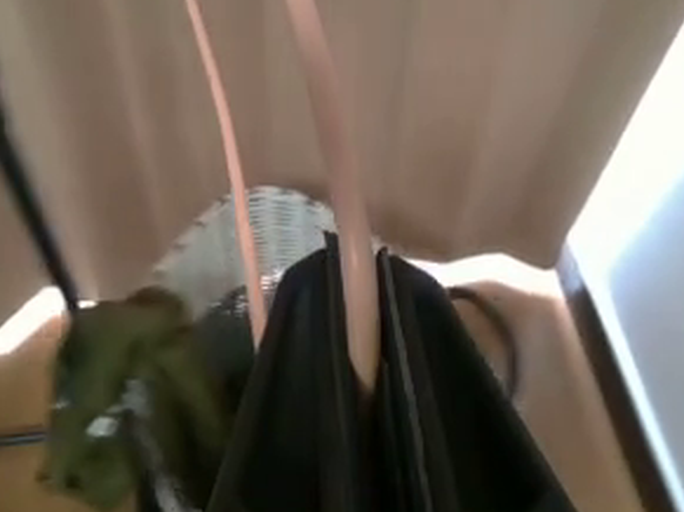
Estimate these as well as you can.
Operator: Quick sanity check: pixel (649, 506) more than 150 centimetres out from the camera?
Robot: No
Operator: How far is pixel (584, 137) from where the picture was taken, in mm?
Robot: 1062 millimetres
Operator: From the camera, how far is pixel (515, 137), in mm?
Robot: 1108 millimetres
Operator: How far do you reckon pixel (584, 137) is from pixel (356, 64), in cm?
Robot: 33.8 centimetres
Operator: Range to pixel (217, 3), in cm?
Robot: 80.5 centimetres
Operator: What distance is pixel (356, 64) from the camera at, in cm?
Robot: 94.1 centimetres
